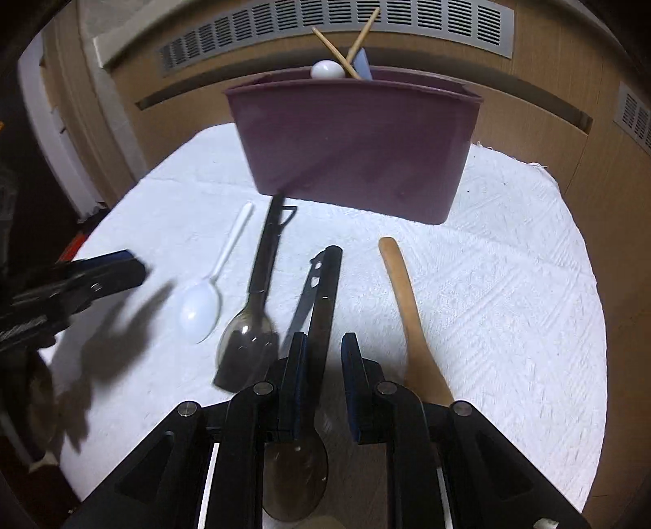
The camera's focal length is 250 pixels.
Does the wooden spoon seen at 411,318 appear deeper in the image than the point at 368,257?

no

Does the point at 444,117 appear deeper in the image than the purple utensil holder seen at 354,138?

no

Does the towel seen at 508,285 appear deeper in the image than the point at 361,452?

yes

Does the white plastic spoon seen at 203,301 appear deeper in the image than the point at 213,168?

no

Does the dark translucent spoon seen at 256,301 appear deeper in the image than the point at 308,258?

no

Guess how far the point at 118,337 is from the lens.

145 millimetres

